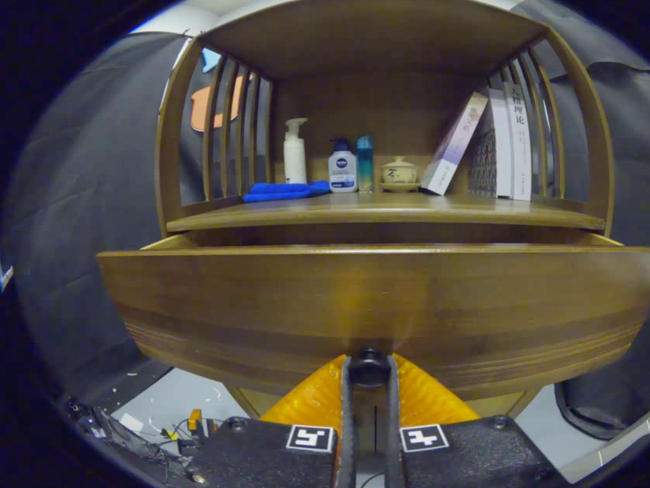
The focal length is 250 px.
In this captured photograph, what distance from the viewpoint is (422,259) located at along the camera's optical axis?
0.353 feet

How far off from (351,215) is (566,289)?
7.20 inches

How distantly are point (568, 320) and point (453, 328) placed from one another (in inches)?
3.35

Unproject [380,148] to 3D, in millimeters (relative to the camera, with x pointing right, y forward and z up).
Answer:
(115, 514, 248)

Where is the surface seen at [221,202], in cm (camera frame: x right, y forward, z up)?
(-18.0, 39.8, 8.1)

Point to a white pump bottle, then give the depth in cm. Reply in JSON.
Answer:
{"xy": [295, 153], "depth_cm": 49.6}

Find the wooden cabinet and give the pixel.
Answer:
[572,131]

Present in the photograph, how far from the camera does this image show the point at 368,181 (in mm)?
511

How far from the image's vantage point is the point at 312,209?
25.0 cm

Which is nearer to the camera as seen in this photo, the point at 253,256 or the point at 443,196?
the point at 253,256

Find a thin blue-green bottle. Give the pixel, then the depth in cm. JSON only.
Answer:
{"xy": [365, 163], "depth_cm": 49.8}

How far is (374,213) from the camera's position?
0.22m

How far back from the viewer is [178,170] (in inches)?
11.46

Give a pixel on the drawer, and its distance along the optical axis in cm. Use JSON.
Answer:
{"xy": [382, 310], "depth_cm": 11.8}

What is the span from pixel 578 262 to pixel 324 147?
0.56 m

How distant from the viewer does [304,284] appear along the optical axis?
4.92 inches

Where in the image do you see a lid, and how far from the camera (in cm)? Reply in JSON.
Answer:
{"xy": [400, 164], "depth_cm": 44.5}

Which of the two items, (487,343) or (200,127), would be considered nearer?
(487,343)

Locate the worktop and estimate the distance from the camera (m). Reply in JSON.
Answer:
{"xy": [382, 213], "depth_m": 0.215}

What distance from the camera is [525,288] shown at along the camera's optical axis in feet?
0.32

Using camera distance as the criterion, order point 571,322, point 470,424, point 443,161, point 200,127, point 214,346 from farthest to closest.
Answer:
1. point 200,127
2. point 443,161
3. point 214,346
4. point 571,322
5. point 470,424

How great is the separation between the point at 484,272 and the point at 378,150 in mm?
489

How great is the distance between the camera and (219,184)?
1.389ft
